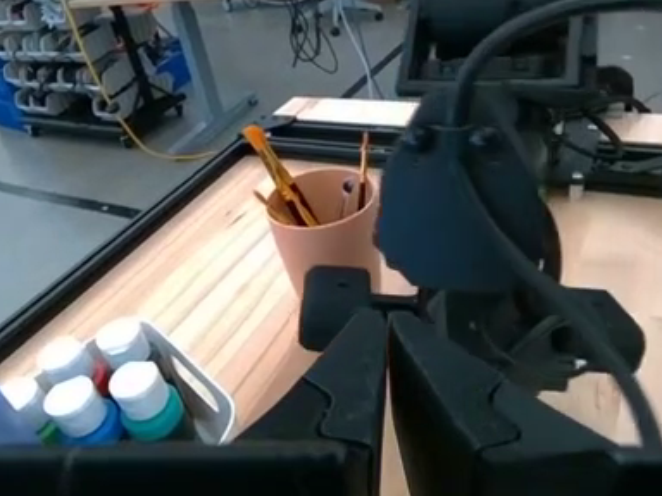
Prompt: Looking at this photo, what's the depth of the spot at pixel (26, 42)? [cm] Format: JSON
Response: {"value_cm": 305.2}

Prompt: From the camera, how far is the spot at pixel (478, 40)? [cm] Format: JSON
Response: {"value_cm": 24.3}

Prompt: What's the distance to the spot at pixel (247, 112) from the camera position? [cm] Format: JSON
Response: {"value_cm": 316.2}

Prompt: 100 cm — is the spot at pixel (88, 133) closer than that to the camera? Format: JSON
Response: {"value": false}

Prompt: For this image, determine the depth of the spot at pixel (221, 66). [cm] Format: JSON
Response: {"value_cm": 388.1}

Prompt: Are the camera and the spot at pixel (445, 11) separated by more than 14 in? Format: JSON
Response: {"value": false}

